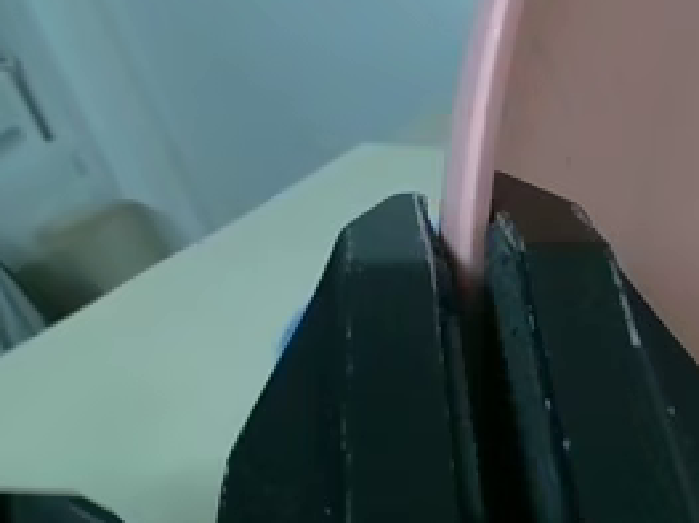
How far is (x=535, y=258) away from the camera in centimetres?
7.5

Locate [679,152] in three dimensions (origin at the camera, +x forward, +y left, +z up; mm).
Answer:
(119, -38, 12)

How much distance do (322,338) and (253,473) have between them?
11 mm

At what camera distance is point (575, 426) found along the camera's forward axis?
65mm

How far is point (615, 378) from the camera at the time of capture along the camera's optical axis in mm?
67

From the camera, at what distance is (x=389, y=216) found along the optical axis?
0.265 feet

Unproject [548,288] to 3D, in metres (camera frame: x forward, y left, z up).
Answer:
(0.073, -0.014, -0.002)

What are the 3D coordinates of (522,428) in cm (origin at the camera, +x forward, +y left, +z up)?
(6.8, -1.1, -1.1)

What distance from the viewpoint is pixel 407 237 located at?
78mm

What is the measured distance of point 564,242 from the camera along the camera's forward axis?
0.077 m

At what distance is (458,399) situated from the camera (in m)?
0.067

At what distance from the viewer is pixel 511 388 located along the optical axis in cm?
7.0

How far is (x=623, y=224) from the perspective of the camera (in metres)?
0.114
